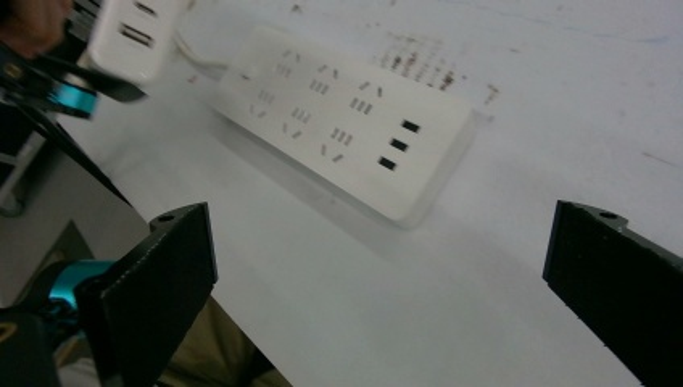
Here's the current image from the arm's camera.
<question>What's the grasp width for the strip located at column 347, row 121? Give it in centimeters.</question>
<answer>8</answer>
